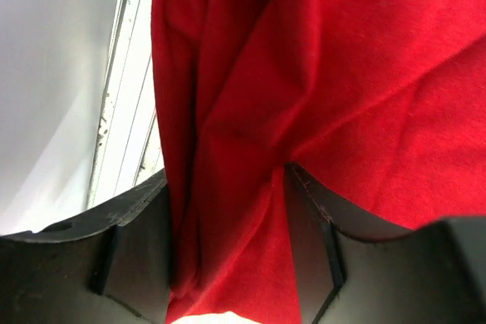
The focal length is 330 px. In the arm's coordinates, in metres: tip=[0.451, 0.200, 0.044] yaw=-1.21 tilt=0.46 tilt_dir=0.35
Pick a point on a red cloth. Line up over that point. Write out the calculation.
Red cloth: at (346, 51)
Where the gripper would land: (236, 166)
Error right in the image ≈ 0.042 m
Error up in the image ≈ 0.054 m
Image right, in the arm's axes = (cos(yaw), sin(yaw)) = (cos(-1.21), sin(-1.21)) = (0.353, -0.936)
Image up, in the arm's axes = (-sin(yaw), cos(yaw)) = (0.936, 0.353)
Move = error right * image right + error up * image up = 0.042 * (0.353, -0.936) + 0.054 * (0.936, 0.353) = (0.065, -0.020) m
Goal = tip + move = (0.451, 0.200) + (0.065, -0.020) = (0.516, 0.180) m
Distance to move = sqrt(0.065^2 + (-0.020)^2) = 0.068 m
Lined up before moving (within 0.02 m)? 0.068 >= 0.02, so no
